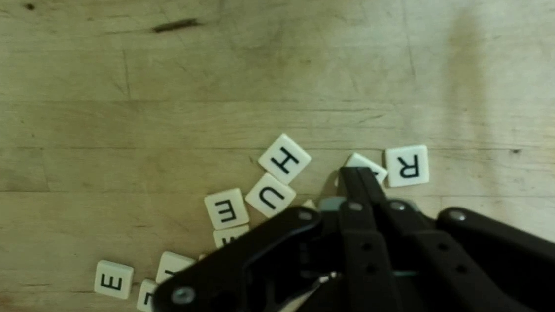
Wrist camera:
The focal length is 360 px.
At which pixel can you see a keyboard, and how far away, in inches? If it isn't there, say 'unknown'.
unknown
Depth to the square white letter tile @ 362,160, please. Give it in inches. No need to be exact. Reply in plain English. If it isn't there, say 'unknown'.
Roughly 7 in.
